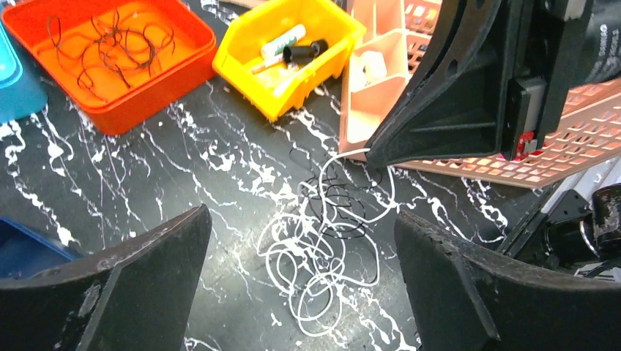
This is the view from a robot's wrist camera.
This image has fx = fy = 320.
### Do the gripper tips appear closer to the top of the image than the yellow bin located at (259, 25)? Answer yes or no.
no

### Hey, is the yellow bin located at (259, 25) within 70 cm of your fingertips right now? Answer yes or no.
yes

